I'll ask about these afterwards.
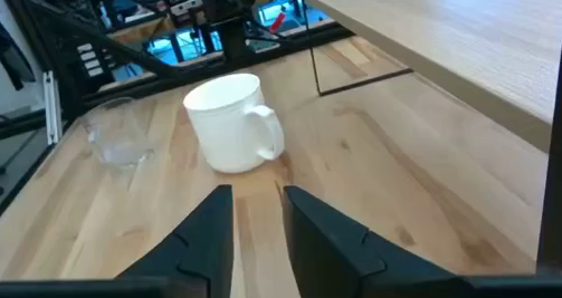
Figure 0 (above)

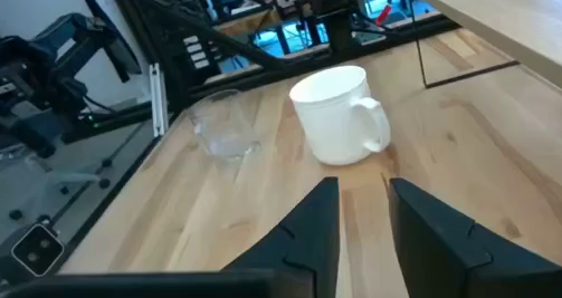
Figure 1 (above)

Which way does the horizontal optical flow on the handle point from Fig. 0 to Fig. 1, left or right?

Right.

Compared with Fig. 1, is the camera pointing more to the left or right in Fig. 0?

Right.

